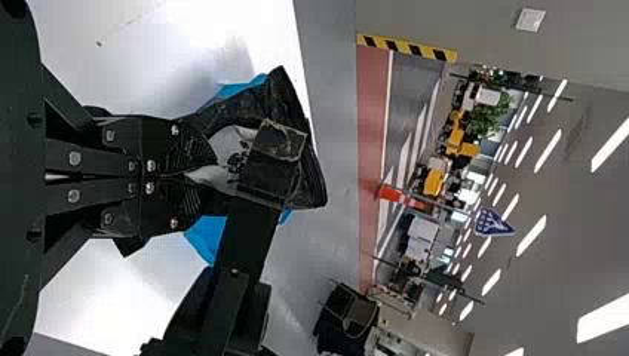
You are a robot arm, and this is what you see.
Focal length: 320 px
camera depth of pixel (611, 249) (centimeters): 382
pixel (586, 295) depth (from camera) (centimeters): 390
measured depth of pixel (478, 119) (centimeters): 862
